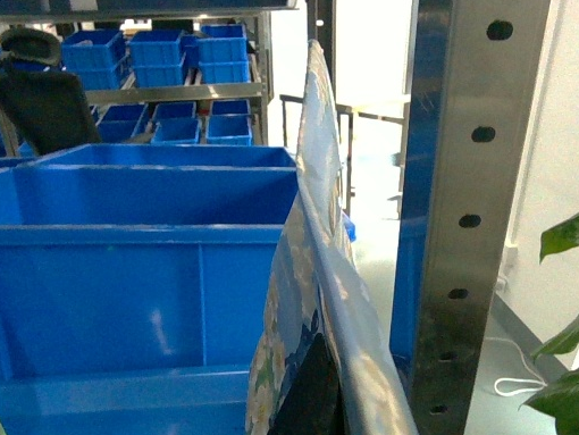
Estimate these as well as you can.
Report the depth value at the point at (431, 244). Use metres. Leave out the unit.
0.268
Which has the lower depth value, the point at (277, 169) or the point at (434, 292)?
point at (434, 292)
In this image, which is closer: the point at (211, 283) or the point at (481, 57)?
point at (481, 57)
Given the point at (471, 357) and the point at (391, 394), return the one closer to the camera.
point at (391, 394)
